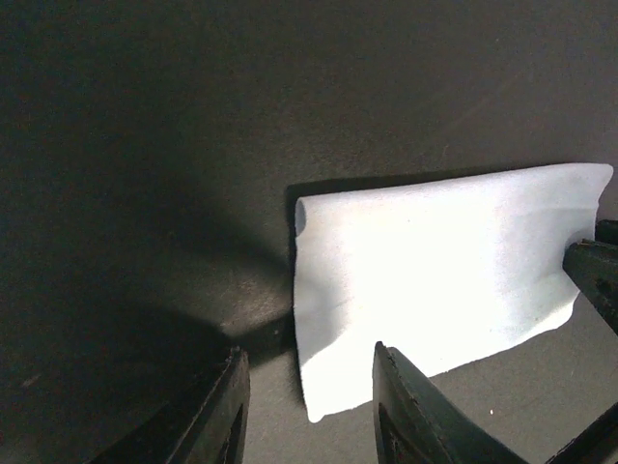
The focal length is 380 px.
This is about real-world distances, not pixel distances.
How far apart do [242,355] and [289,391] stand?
26mm

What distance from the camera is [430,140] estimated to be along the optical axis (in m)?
0.11

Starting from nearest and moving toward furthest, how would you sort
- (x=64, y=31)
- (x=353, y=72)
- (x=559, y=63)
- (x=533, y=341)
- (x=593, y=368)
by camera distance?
(x=64, y=31) < (x=353, y=72) < (x=559, y=63) < (x=533, y=341) < (x=593, y=368)

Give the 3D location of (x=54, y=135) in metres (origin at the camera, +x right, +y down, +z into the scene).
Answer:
(-0.046, -0.018, 0.067)

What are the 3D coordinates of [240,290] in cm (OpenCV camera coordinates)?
(-1.7, 1.3, 9.2)

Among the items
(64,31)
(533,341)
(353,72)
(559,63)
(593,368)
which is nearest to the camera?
(64,31)

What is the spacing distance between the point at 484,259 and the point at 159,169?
0.11m

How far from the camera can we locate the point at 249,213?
88 millimetres

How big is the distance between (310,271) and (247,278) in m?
0.02

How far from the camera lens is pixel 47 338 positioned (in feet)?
0.25

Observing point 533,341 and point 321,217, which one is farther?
point 533,341

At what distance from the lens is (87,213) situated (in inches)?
2.87

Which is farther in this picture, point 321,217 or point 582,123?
point 582,123

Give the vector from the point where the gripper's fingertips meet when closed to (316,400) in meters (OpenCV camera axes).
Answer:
(0.001, 0.016, 0.016)

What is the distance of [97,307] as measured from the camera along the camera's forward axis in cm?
7.8

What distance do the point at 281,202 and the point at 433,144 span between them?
0.05m

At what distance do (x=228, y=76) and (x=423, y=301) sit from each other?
8.7cm

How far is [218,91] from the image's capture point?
78 millimetres

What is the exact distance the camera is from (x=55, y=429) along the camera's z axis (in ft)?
0.26

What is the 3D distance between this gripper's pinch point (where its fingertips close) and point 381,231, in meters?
0.04

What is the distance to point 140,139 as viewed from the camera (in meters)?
0.07

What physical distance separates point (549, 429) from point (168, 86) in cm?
23.2

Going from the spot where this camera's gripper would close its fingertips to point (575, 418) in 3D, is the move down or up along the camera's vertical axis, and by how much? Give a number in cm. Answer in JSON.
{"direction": "down", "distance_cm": 6.6}

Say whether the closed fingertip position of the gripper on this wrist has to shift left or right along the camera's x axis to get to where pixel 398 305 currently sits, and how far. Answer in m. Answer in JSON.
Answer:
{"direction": "right", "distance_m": 0.027}

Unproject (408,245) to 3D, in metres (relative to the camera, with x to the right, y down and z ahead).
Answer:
(0.029, 0.003, 0.113)

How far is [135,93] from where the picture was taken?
7.1cm
